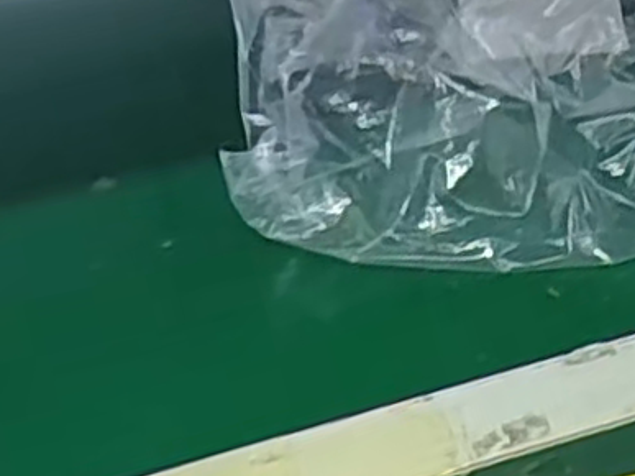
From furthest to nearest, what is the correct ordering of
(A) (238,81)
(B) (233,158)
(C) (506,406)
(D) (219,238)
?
1. (A) (238,81)
2. (D) (219,238)
3. (B) (233,158)
4. (C) (506,406)

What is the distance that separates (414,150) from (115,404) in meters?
0.191

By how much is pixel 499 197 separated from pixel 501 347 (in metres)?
0.081

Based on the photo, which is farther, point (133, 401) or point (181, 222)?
point (181, 222)

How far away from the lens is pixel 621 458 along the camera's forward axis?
17.03 inches

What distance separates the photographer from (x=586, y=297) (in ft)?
1.612

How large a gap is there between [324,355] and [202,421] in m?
0.065

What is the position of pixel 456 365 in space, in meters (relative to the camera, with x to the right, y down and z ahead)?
(0.066, 0.060, 0.481)

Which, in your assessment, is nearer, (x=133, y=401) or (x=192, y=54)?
(x=133, y=401)

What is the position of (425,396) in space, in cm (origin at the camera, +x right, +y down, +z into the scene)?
(4.9, 7.2, 46.0)

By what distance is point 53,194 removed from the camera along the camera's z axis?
0.578 meters

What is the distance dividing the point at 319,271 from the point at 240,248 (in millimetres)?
44

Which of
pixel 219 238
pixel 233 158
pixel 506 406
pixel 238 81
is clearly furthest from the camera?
pixel 238 81

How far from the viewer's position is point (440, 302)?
1.667 feet

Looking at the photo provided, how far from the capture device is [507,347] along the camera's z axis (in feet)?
1.571

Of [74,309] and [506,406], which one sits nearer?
[506,406]

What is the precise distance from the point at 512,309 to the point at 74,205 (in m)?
0.243

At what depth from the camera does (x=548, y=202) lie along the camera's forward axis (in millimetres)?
507

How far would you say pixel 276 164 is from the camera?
500 millimetres

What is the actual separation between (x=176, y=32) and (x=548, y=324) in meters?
0.324

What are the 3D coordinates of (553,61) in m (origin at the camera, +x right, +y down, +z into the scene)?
(0.129, -0.096, 0.553)

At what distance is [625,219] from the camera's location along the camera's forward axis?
19.32 inches

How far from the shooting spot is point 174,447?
475 millimetres
